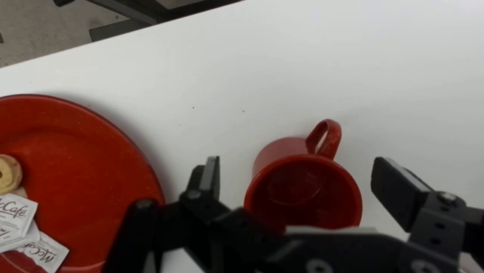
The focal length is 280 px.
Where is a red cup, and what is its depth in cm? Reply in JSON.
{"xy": [303, 192], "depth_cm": 29.6}
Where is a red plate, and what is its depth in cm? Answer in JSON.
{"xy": [88, 171], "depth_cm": 30.8}
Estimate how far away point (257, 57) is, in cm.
27.5
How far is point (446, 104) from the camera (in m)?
0.278
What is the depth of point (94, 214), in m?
0.321
